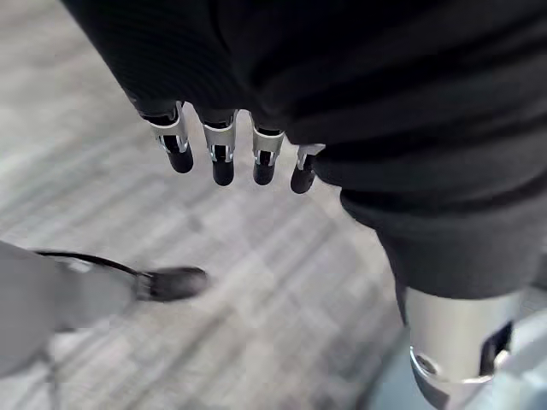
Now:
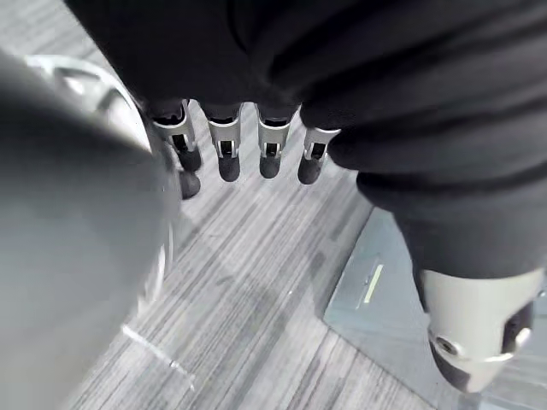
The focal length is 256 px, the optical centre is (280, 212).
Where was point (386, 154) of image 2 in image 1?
on the gripper
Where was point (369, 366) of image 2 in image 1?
out of view
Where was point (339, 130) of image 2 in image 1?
on the gripper
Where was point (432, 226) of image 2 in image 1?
on the gripper
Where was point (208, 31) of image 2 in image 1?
on the gripper
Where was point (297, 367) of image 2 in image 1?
out of view
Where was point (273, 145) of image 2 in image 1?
moved
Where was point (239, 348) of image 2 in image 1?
out of view
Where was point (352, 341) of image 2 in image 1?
out of view
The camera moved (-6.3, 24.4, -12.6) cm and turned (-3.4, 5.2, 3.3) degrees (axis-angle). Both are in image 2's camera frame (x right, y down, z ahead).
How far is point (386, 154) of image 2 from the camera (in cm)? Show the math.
Same point in image 1: it moves with the camera, so can't triangulate
Depth ≈ 6.0 cm
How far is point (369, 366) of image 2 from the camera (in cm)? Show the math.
Same point in image 1: out of view, so can't triangulate
Depth ≈ 66.7 cm
